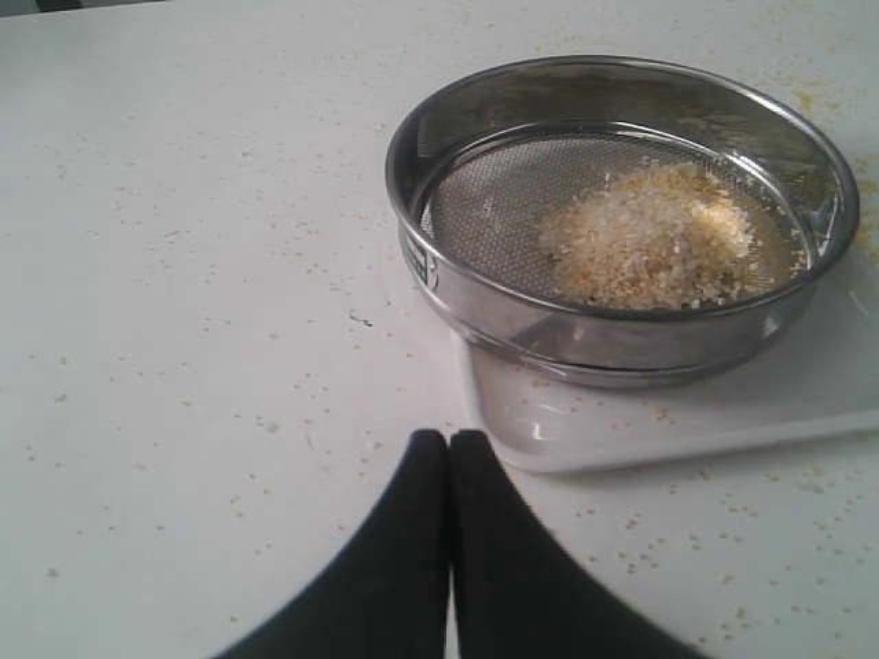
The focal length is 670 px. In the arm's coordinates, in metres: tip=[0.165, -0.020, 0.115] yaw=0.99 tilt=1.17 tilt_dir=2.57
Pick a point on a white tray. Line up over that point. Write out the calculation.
White tray: pixel (811, 387)
Spot straight below the gripper: below the image
Error right in the image ≈ 0.150 m
Error up in the image ≈ 0.115 m
Image right, in the arm's axes = (cos(yaw), sin(yaw)) = (cos(0.99), sin(0.99)) = (0.549, 0.836)
Image up, in the arm's axes = (-sin(yaw), cos(yaw)) = (-0.836, 0.549)
Move = error right × image right + error up × image up = 0.150 × (0.549, 0.836) + 0.115 × (-0.836, 0.549) = (-0.014, 0.189) m
Target = tip + move = (0.165, -0.020) + (-0.014, 0.189) = (0.151, 0.169) m
Length of the move = √((-0.014)² + 0.189²) = 0.190 m
Lined up before moving (within 0.02 m)? 0.190 ≥ 0.02, so no
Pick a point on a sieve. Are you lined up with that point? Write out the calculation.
Sieve: pixel (523, 137)
Spot straight below the gripper: below the image
Error right in the image ≈ 0.046 m
Error up in the image ≈ 0.289 m
Image right, in the arm's axes = (cos(yaw), sin(yaw)) = (cos(0.99), sin(0.99)) = (0.549, 0.836)
Image up, in the arm's axes = (-sin(yaw), cos(yaw)) = (-0.836, 0.549)
Move = error right × image right + error up × image up = 0.046 × (0.549, 0.836) + 0.289 × (-0.836, 0.549) = (-0.216, 0.197) m
Target = tip + move = (0.165, -0.020) + (-0.216, 0.197) = (-0.051, 0.177) m
Length of the move = √((-0.216)² + 0.197²) = 0.292 m
Lined up (within 0.02 m)? 0.292 ≥ 0.02, so no
